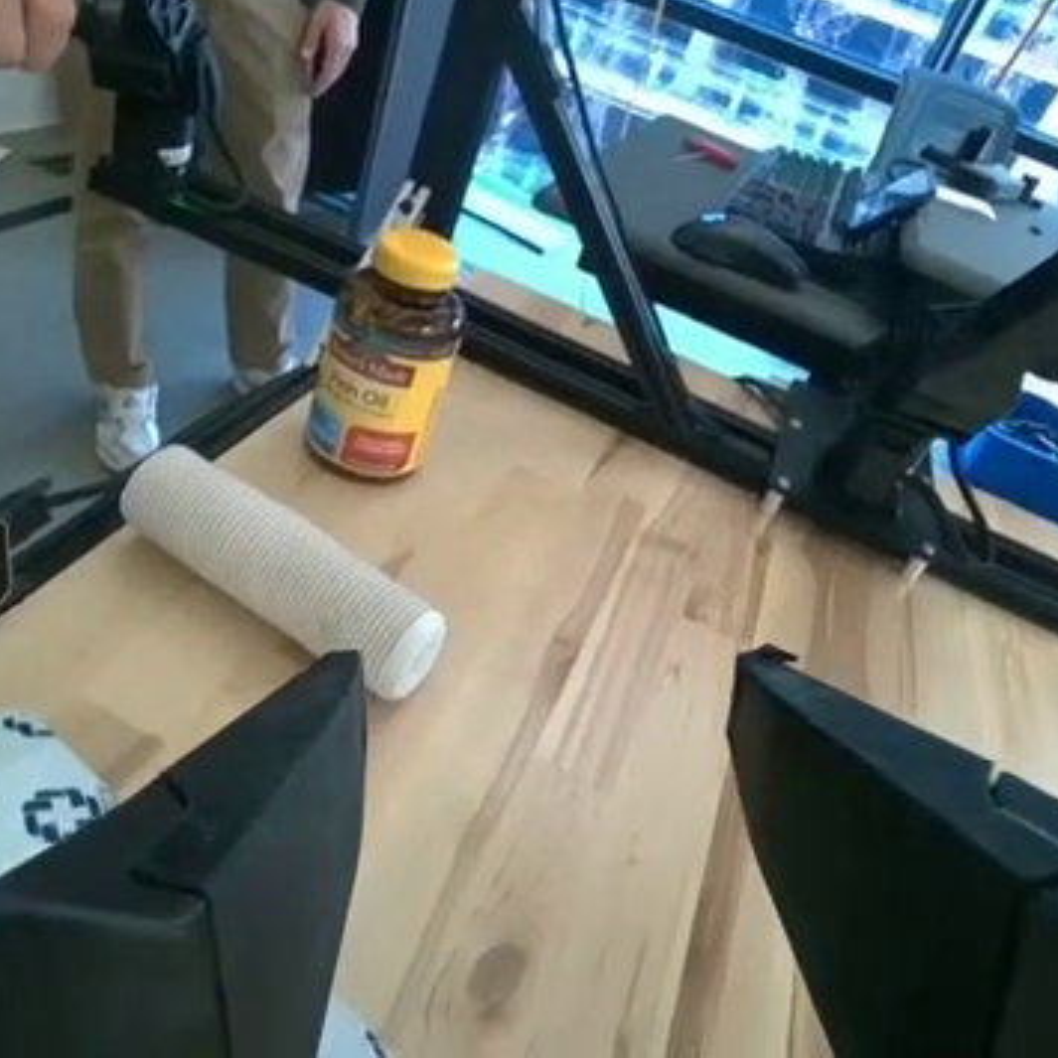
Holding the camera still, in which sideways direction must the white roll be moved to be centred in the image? right
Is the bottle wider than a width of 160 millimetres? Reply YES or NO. NO
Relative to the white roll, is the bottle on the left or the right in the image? right
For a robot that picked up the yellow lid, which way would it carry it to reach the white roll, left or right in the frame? left
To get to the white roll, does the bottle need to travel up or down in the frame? down
